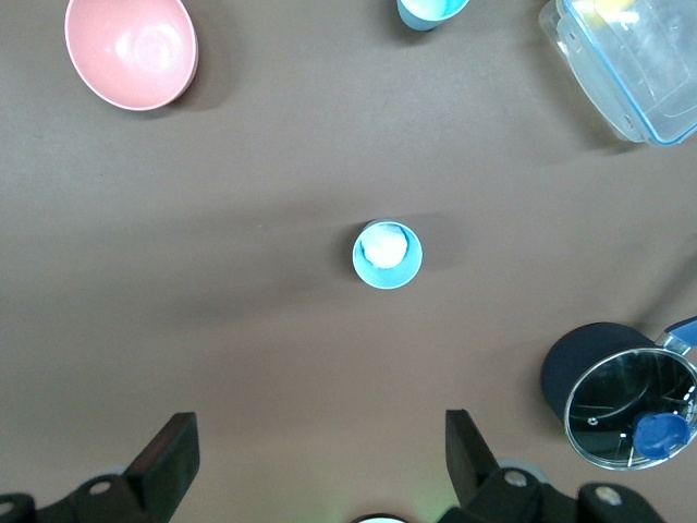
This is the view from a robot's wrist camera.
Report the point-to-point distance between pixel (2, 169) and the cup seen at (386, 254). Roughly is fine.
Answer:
496 millimetres
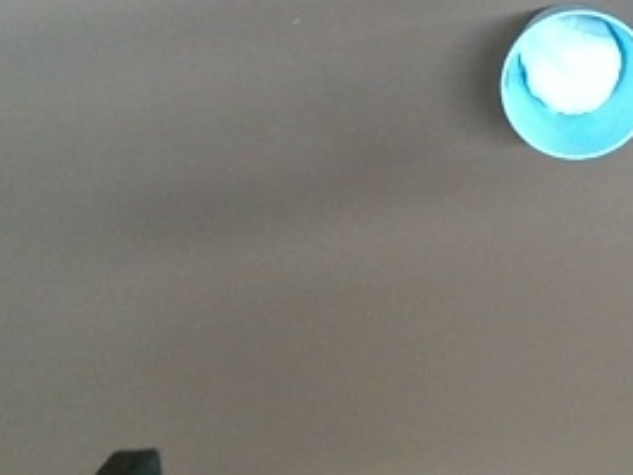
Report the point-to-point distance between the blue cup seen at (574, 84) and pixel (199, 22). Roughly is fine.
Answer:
221 millimetres
